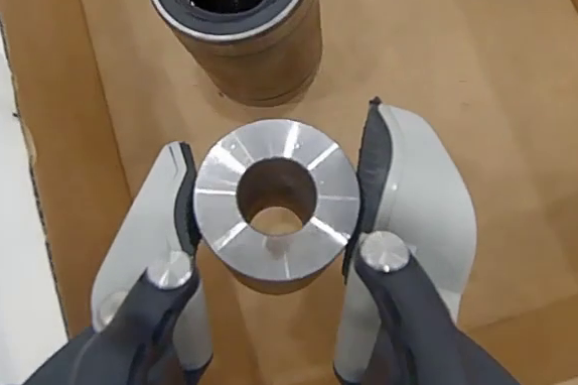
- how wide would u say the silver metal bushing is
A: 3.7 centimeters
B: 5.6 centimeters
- A
